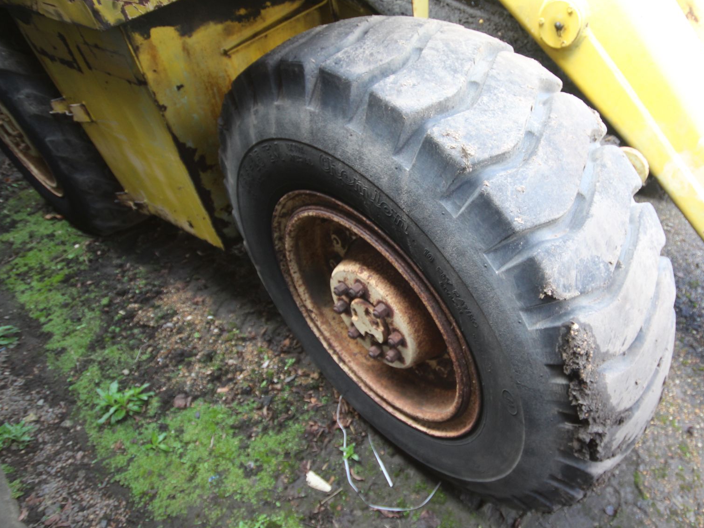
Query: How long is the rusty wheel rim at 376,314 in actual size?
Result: 0.74m
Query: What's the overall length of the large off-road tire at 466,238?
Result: 1.01m
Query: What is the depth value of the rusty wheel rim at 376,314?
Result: 1.42m
